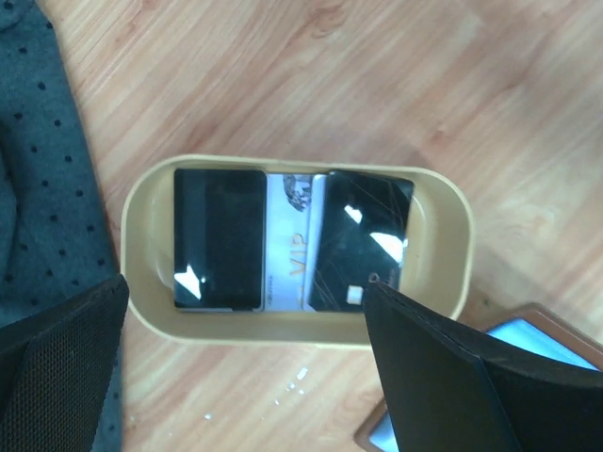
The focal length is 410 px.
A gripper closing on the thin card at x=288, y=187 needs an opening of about 26 millimeters.
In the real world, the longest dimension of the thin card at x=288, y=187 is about 85 millimeters.
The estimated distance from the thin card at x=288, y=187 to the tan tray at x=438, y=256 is 101 millimeters.
